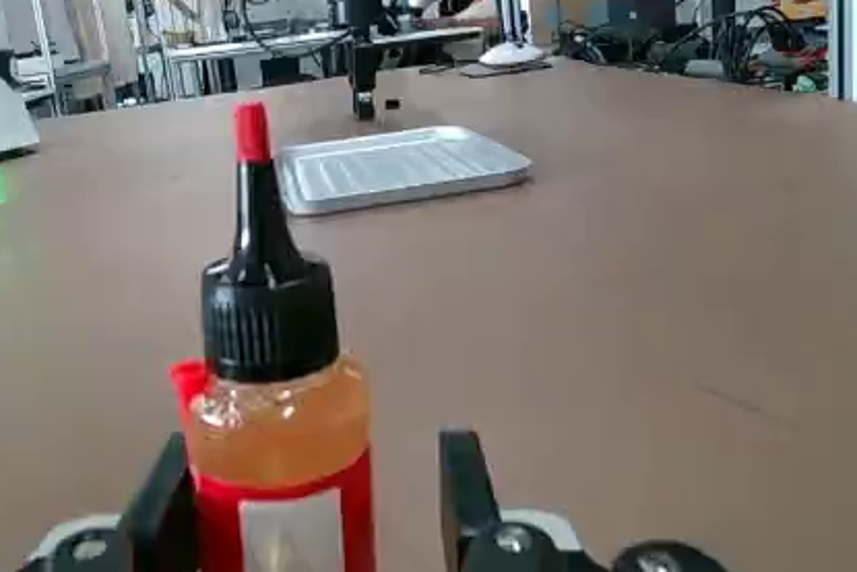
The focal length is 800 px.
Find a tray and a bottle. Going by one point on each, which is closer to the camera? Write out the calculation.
Tray: at (422, 164), depth ~ 70.9 cm
Bottle: at (275, 401), depth ~ 12.3 cm
Comparison: 12.3 < 70.9
Closer: bottle
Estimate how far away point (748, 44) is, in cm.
112.0
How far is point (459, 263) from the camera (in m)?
0.447
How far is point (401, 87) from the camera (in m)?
1.448
